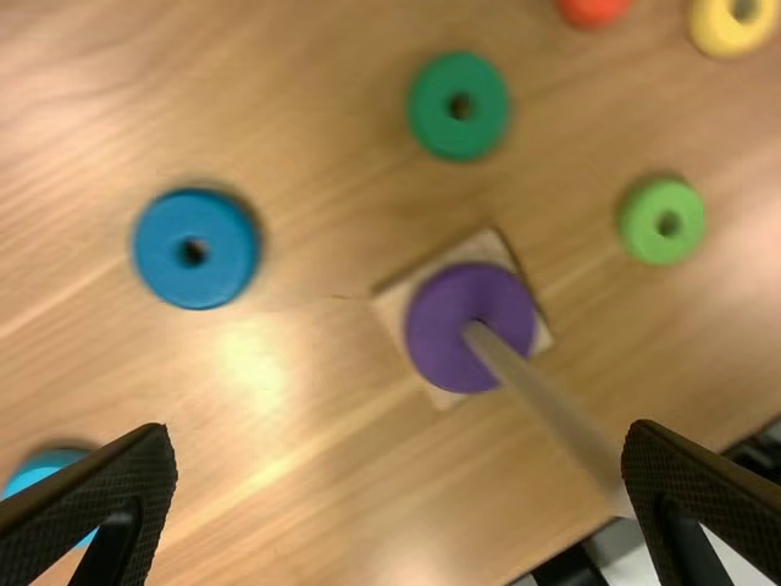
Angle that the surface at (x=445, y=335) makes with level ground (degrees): 2°
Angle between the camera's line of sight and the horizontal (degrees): 75°
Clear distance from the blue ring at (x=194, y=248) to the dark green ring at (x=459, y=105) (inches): 3.9 inches
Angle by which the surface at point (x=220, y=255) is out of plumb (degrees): 88°
